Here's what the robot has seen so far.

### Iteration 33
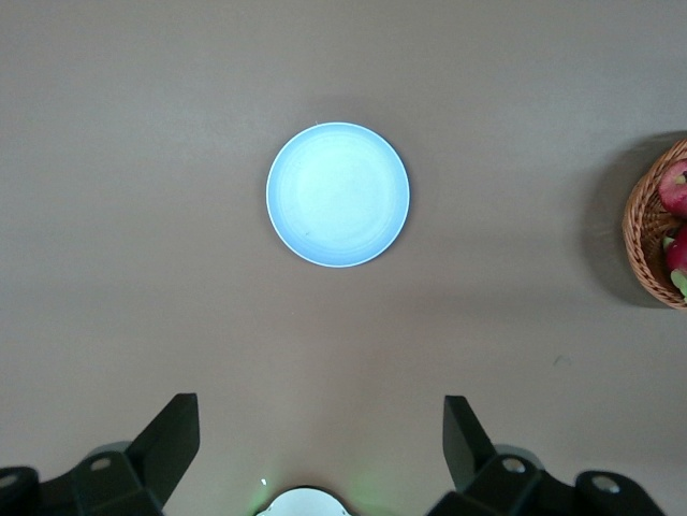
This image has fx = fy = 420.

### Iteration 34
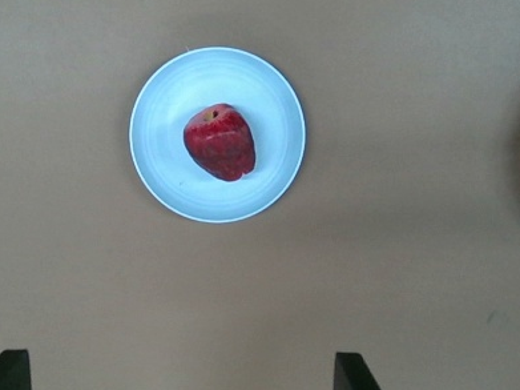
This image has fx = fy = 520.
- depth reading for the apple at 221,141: 53 cm
